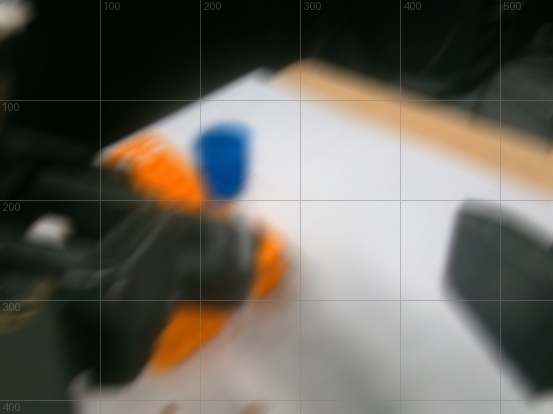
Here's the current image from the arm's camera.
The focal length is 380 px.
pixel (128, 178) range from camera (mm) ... 167
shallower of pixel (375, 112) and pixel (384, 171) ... pixel (384, 171)
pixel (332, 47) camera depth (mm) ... 1550
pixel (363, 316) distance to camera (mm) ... 284
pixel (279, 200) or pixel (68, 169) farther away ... pixel (279, 200)
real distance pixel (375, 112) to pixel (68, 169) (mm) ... 425
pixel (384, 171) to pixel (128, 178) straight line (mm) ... 291
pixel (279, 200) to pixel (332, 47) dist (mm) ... 1354
